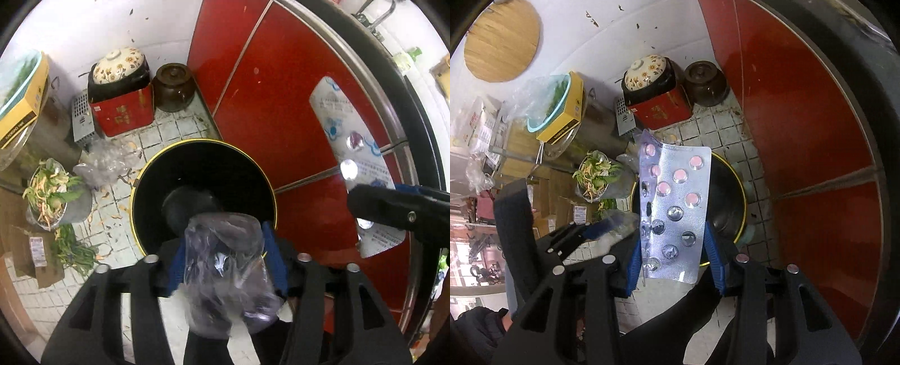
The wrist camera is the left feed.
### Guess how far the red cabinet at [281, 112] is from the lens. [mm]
around 369 millimetres

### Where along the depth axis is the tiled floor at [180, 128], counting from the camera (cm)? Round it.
around 81 centimetres

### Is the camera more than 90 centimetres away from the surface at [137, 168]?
no

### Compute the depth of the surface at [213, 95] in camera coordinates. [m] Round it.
around 0.64 metres

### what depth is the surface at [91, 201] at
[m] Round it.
around 0.59 metres

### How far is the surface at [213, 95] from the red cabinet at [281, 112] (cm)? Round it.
around 38 centimetres

